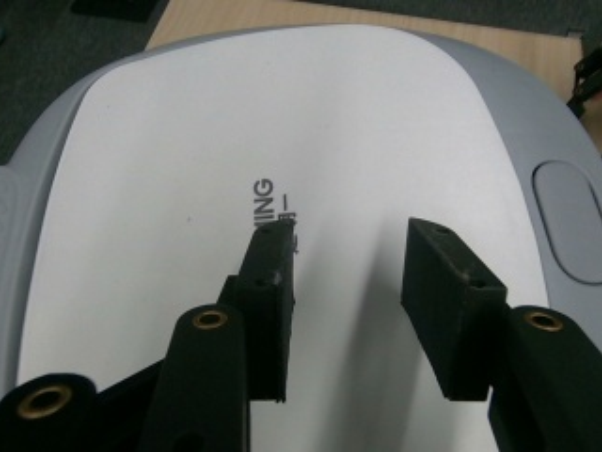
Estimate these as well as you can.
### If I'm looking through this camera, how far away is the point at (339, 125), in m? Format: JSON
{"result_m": 0.14}

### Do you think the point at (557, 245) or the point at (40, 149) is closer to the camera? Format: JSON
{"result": "point at (557, 245)"}

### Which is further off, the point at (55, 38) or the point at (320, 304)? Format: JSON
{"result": "point at (55, 38)"}

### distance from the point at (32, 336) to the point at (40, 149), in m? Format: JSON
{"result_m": 0.06}

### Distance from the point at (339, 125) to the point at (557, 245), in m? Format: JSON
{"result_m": 0.08}

